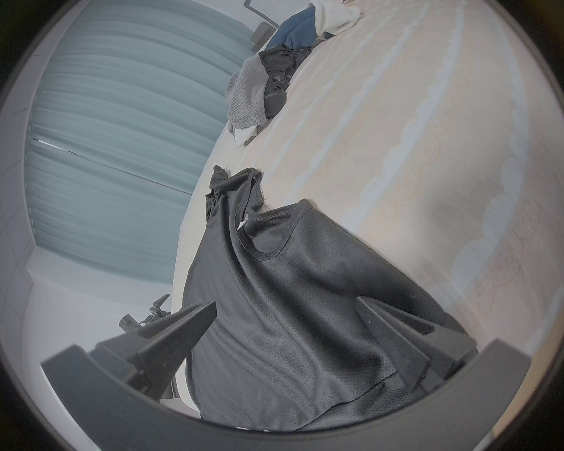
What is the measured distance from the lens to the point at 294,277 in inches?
5.06

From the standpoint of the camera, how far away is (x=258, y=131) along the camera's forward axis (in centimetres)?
30.6

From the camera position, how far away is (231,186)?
0.28 meters

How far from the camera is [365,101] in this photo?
0.12m

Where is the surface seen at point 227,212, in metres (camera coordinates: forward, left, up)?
(0.297, 0.109, 0.027)

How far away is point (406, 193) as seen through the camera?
0.262 feet

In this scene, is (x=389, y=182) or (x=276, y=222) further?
(x=276, y=222)

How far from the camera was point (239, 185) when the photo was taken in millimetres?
274

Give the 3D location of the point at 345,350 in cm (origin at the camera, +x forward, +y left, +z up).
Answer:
(7.8, -4.1, -8.1)

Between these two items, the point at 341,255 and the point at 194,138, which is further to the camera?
the point at 194,138

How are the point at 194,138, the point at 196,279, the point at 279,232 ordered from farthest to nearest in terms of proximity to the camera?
1. the point at 194,138
2. the point at 196,279
3. the point at 279,232

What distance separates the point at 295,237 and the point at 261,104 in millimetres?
275

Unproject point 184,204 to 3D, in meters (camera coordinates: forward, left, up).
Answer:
(1.502, 1.083, 0.240)

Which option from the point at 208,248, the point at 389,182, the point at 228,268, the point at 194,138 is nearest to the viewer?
the point at 389,182

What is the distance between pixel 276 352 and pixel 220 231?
0.23 m

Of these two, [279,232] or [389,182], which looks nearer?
[389,182]

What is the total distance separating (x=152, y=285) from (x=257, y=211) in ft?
8.93

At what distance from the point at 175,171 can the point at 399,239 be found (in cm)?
173.3

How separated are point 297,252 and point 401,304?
89 millimetres

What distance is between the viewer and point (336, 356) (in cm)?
8.0

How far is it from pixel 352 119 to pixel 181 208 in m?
1.84

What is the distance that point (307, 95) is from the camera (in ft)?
0.67

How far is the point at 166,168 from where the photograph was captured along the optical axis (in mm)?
1224
